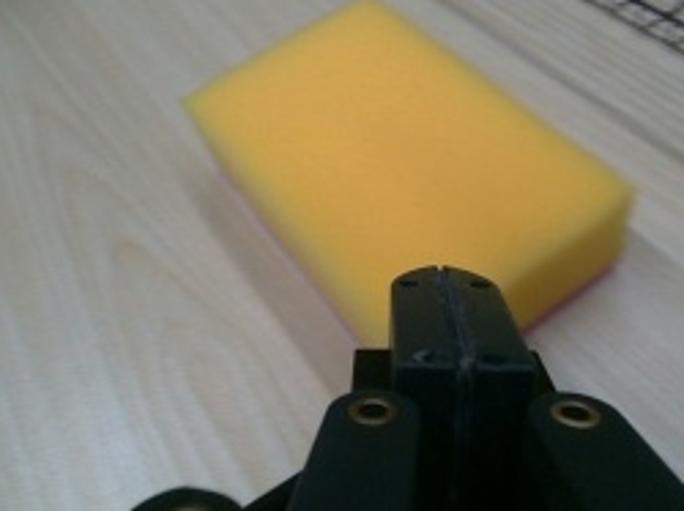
Q1. Ignore everything else; how wide is the yellow rectangular foam sponge at pixel (403, 173)? I need it in metres. Digits only.
A1. 0.071

